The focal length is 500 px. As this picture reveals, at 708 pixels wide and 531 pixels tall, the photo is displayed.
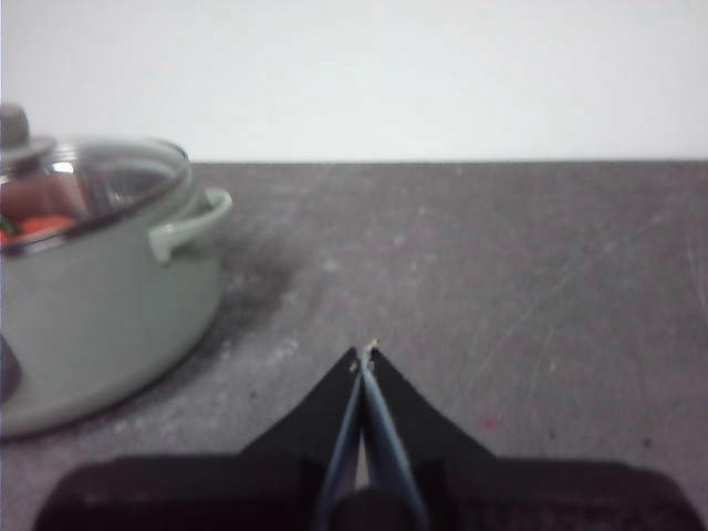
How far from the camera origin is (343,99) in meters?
0.77

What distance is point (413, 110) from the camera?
756 millimetres

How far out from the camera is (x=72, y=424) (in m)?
0.34

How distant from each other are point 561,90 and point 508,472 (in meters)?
0.74

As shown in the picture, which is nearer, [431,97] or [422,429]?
[422,429]

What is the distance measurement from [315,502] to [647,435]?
29.8 cm

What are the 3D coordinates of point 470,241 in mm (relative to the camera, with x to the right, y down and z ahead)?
(116, -24, 534)

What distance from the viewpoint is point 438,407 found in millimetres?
329

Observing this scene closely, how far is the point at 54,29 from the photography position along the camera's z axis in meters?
0.81

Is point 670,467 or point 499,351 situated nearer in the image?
point 670,467

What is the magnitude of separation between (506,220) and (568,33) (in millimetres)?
291

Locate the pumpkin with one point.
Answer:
(44, 225)

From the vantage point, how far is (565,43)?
669 mm

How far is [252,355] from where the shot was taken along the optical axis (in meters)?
0.39

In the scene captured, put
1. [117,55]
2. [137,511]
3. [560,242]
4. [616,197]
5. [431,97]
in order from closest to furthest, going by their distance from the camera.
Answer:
[137,511] < [560,242] < [616,197] < [431,97] < [117,55]

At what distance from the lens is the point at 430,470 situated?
6.6cm

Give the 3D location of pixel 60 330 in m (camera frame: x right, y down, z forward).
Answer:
(-0.173, 0.038, 0.286)

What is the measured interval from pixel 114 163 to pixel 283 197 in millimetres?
274
